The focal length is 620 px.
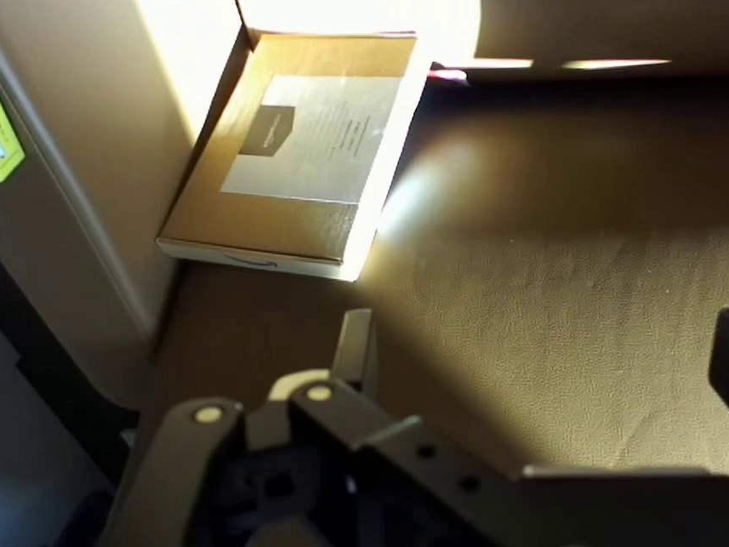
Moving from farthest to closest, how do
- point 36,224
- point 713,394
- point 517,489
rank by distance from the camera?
point 36,224, point 713,394, point 517,489

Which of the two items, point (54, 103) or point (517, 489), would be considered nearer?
point (517, 489)

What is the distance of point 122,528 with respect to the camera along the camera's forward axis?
87 mm

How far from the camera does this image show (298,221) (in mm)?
489

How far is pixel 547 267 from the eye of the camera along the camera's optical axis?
17.31 inches

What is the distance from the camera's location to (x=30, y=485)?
1844 mm

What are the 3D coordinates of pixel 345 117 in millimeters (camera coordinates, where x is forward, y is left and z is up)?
(528, 15, 131)

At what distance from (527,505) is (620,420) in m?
0.343

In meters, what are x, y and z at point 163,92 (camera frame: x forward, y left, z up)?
(0.523, 0.160, 0.146)

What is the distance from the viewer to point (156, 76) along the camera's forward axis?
51.3 centimetres

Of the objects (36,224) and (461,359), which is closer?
(461,359)

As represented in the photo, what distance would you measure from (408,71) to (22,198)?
306 mm

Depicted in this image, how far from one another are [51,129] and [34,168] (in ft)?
0.096

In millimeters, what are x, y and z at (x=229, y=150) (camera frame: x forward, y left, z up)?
(549, 114, 105)

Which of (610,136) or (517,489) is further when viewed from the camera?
(610,136)

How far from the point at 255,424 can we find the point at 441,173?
421 mm

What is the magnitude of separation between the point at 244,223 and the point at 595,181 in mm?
279

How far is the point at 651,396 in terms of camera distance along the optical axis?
0.383 m

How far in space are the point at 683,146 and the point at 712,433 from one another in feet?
0.765

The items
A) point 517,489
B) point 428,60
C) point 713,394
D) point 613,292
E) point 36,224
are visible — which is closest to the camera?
point 517,489

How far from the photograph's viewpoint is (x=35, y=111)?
0.409 m

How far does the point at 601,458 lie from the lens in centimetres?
37.7

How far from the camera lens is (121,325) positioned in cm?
53.2
